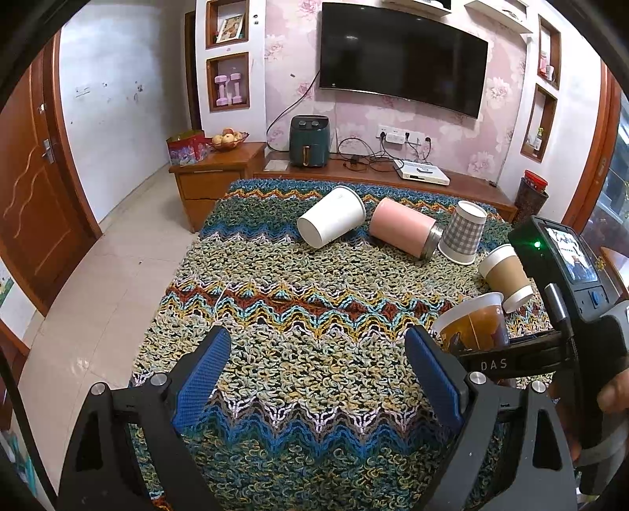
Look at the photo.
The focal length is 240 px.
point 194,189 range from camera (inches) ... 47.4
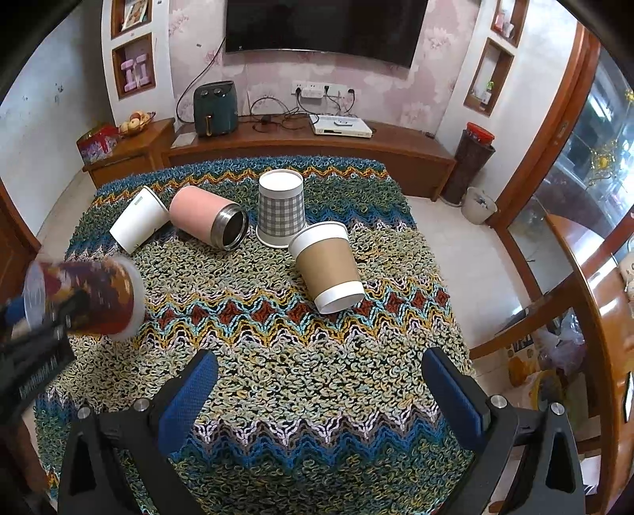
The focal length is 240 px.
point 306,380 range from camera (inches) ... 9.2
